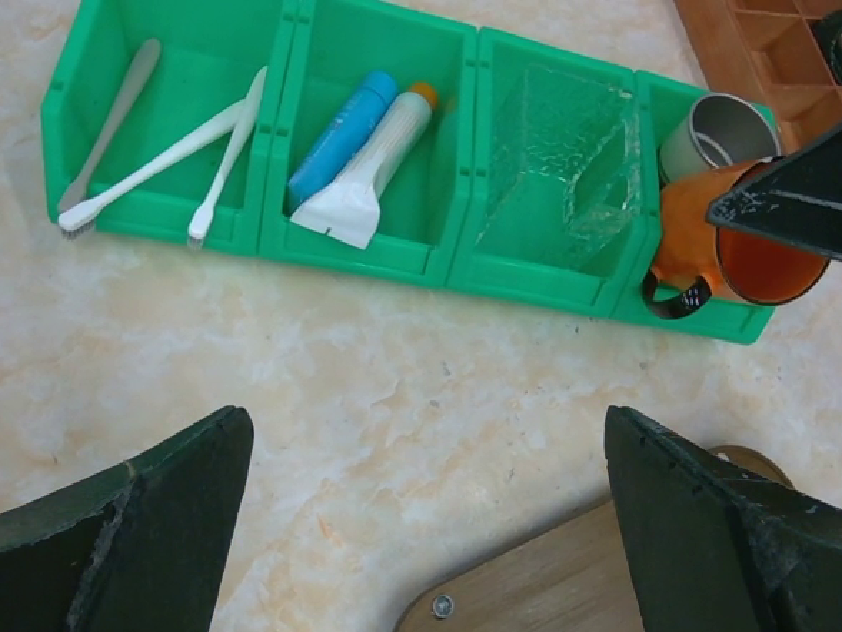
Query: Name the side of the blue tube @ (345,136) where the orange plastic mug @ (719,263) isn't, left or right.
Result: left
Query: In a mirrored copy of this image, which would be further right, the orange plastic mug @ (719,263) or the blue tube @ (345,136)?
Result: the blue tube
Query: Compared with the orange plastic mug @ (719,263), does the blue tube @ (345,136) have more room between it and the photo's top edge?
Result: no
